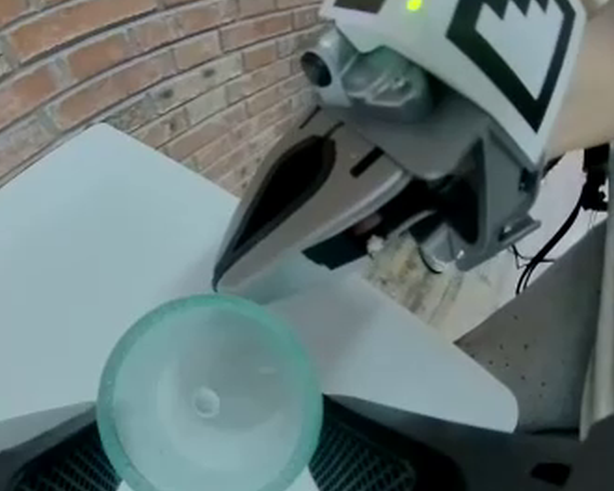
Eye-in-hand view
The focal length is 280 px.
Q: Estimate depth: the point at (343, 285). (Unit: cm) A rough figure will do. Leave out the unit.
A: 22
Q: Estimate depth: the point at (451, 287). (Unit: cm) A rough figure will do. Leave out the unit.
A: 110
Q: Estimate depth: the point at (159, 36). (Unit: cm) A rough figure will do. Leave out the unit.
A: 36
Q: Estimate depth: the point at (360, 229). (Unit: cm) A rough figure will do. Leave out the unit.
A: 11
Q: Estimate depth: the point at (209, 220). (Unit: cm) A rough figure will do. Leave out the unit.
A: 25
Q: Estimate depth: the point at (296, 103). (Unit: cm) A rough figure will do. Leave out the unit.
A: 79
